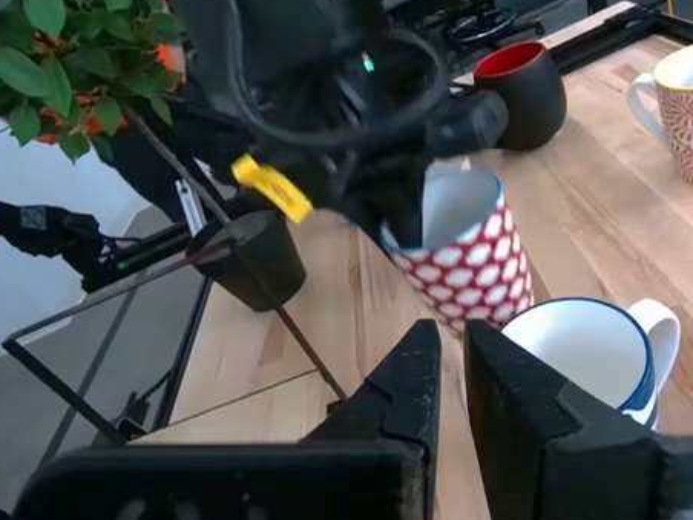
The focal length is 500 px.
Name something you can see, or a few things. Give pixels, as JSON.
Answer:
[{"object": "red-and-white patterned mug", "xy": [463, 261]}]

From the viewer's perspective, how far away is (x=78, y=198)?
278.7 centimetres

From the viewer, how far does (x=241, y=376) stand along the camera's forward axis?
538mm

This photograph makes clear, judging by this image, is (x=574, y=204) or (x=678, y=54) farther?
(x=574, y=204)

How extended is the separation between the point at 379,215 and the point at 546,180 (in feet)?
1.01

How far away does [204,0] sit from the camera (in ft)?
0.69

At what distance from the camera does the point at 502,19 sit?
317.8 cm

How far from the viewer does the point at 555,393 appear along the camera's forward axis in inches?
2.71

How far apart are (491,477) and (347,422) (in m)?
0.03

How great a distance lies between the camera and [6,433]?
7.380ft

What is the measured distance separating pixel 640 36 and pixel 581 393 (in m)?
0.81

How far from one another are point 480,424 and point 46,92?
425mm

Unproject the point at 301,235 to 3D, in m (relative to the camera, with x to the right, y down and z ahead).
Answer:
(-0.060, -0.035, 0.710)

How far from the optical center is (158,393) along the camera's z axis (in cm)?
56.2

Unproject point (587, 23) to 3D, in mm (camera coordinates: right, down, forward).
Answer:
(397, -390, 772)

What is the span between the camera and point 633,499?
40 millimetres

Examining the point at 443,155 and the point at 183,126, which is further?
the point at 183,126

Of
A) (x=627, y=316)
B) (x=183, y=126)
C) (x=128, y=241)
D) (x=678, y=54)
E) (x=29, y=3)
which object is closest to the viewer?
(x=627, y=316)
